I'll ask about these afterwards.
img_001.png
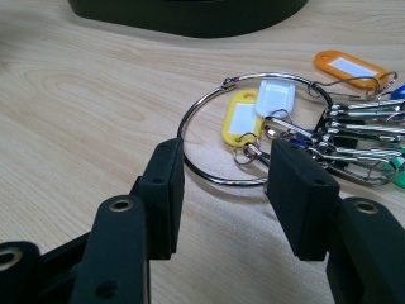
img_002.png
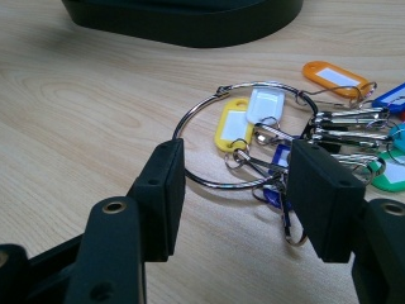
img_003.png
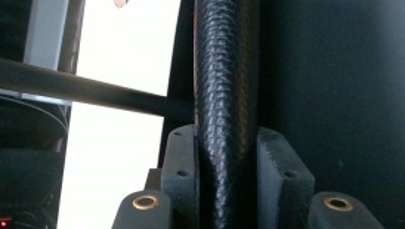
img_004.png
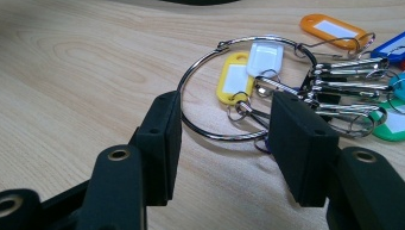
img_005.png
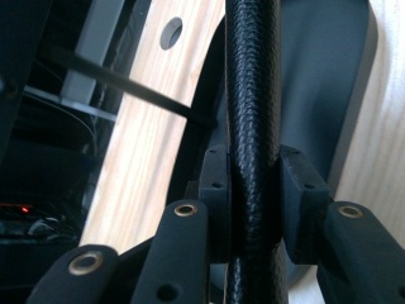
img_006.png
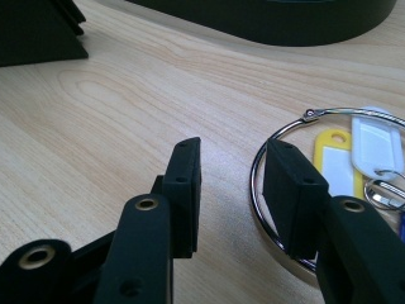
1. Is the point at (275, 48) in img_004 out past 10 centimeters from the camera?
yes
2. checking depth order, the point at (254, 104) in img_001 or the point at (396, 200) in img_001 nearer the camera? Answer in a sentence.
I'd say the point at (396, 200) in img_001.
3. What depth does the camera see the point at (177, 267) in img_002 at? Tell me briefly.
Around 12.7 centimeters.
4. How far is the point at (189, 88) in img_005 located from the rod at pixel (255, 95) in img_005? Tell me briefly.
approx 26.0 centimeters
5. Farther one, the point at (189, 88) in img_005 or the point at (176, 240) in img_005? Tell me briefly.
Farther: the point at (189, 88) in img_005
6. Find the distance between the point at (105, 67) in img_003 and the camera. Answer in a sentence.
The camera is 31.9 centimeters from the point at (105, 67) in img_003.
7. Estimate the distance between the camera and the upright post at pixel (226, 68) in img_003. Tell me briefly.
Depth: 9.7 centimeters.
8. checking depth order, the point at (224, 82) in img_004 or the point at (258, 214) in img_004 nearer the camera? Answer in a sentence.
Pretty sure it's the point at (258, 214) in img_004.
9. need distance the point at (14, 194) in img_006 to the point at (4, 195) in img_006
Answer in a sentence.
That's roughly 0.6 centimeters.
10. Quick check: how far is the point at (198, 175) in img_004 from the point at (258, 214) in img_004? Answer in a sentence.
That's roughly 3.5 centimeters.
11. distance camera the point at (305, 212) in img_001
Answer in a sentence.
That's 7.3 centimeters.
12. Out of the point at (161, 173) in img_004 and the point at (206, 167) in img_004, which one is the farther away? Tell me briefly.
Looks like the point at (206, 167) in img_004.
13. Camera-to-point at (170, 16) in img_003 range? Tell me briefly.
Looks like 25.6 centimeters.
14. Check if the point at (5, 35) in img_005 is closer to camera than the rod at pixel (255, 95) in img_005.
no
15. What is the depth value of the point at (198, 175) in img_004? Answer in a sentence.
It's 13.6 centimeters away.
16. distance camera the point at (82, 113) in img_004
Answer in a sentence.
It's 18.2 centimeters away.
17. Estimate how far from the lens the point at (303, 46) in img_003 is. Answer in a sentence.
It's roughly 16.9 centimeters from the lens.
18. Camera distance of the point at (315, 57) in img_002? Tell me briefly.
20.3 centimeters from the camera.
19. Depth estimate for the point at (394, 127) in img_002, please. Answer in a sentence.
The camera is 14.2 centimeters from the point at (394, 127) in img_002.
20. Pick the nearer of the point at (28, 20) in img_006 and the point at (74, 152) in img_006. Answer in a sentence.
The point at (74, 152) in img_006 is nearer.
